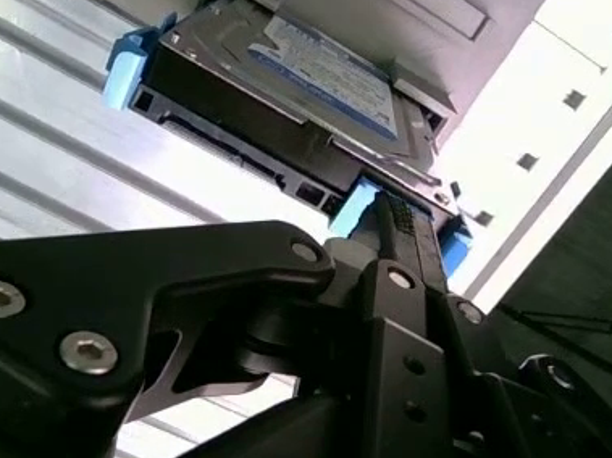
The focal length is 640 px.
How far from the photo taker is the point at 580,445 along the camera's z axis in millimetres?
100

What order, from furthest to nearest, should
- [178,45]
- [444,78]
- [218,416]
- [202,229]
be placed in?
[218,416], [444,78], [178,45], [202,229]

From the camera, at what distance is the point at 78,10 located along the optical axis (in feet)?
1.079

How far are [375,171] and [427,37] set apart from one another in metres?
0.147

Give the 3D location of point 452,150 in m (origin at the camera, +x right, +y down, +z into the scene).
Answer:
(0.080, -0.042, 0.345)

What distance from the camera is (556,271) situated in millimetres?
1266

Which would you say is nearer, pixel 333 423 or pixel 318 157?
pixel 333 423

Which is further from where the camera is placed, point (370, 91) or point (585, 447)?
point (370, 91)

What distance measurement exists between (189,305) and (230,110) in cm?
9.8

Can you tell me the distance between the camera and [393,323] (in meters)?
0.105

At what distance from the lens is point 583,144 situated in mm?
339

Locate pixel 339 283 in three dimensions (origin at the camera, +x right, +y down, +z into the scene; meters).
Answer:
(0.007, 0.011, 0.127)

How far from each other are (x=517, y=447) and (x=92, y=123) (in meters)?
0.315

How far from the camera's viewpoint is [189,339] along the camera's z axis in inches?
4.14

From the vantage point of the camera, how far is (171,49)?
0.180 metres

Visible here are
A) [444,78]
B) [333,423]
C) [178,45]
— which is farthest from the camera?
[444,78]

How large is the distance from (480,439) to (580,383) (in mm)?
32

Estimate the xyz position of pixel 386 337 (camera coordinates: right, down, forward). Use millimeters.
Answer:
(13, 17, 100)

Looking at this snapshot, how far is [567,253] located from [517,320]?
165mm

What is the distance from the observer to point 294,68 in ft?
0.744

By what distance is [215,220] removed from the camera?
0.372 metres

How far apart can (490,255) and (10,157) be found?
275 mm

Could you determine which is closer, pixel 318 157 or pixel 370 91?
pixel 318 157
